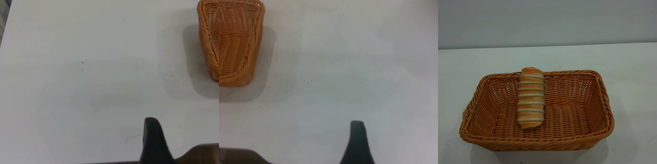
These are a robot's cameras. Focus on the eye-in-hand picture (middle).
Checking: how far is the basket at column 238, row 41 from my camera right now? Close to 48.3 centimeters.
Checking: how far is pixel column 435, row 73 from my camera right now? Close to 46.8 centimeters.
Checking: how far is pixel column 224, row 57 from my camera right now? Close to 46.2 centimeters.
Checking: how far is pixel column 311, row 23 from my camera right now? Close to 52.5 centimeters.
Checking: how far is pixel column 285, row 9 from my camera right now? Close to 54.4 centimeters.
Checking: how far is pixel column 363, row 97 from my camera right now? Close to 43.9 centimeters.
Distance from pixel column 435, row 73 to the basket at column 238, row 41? It's about 45.3 centimeters.
